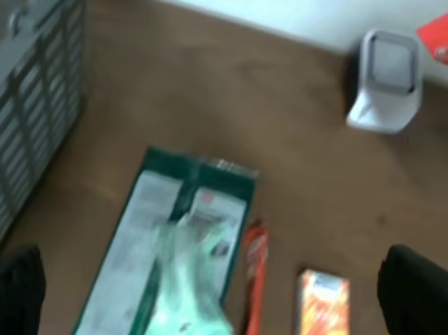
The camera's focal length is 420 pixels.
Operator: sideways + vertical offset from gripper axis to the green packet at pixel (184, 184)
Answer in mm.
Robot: Go 28mm left and 218mm down.
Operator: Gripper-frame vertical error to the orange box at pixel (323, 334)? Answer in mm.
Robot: Move 307mm down.
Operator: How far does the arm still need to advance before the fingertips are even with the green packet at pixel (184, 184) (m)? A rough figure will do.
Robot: Roughly 0.35m.
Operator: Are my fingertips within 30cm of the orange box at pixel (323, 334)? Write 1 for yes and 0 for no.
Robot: 0
